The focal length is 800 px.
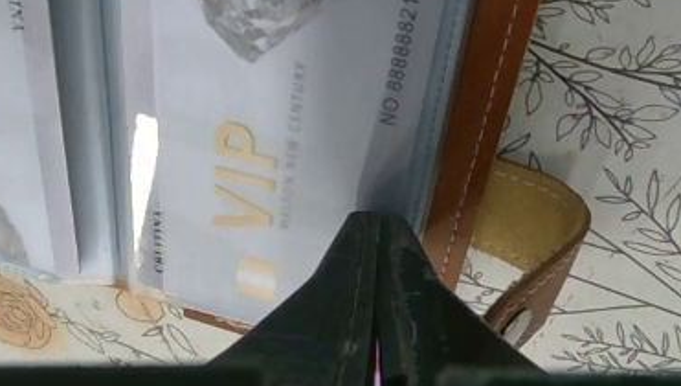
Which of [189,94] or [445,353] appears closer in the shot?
[445,353]

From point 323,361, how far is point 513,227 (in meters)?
0.07

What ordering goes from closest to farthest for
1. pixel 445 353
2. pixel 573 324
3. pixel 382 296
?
1. pixel 445 353
2. pixel 382 296
3. pixel 573 324

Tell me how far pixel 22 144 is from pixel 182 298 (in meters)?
0.05

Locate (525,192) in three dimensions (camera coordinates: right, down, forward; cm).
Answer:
(3.3, 0.0, 14.0)

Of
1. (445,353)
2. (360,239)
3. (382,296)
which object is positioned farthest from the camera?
(360,239)

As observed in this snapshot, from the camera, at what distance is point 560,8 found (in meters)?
0.12

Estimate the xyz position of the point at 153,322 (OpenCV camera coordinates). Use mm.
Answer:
(-45, 31, 198)

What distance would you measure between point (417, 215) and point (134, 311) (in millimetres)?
87

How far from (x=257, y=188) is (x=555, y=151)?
0.181 feet

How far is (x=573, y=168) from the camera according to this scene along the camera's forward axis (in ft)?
0.46

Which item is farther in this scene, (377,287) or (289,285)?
(289,285)

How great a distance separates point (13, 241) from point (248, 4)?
0.08m

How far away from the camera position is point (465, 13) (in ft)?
0.39

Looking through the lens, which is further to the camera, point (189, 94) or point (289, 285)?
point (289, 285)

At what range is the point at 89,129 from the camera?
0.15 m

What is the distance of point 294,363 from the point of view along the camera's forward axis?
8.2cm

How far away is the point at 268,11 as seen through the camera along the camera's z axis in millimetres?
127

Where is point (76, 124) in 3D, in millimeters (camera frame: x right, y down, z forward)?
(-50, -13, 152)

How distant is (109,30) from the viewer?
0.457 feet

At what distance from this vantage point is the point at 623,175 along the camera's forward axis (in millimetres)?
137

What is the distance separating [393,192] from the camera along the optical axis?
14.3cm
